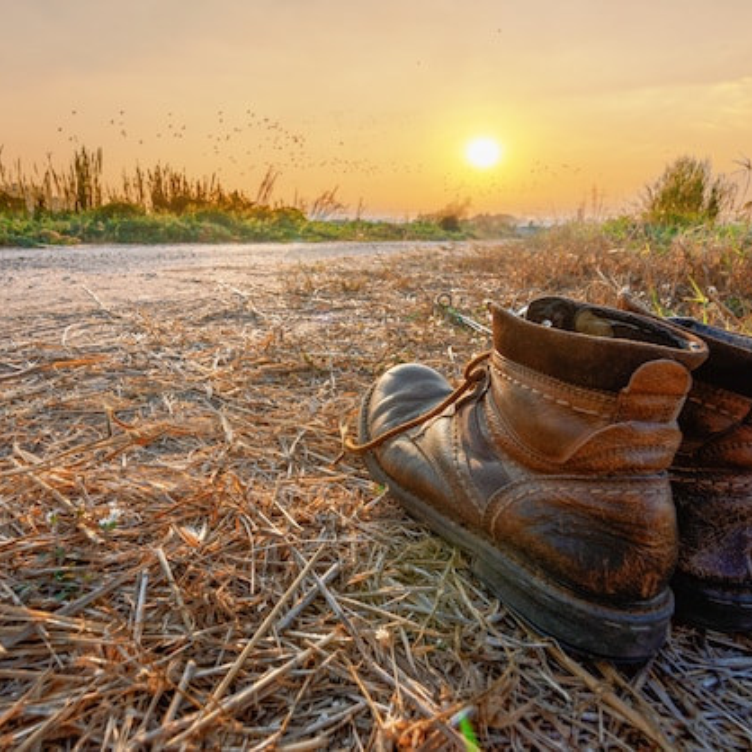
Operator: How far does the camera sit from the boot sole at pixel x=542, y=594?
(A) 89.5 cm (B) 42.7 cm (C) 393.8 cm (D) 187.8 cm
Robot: (B)
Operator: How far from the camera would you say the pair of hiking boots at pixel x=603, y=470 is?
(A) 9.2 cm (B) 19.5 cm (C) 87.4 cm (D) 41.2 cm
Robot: (D)
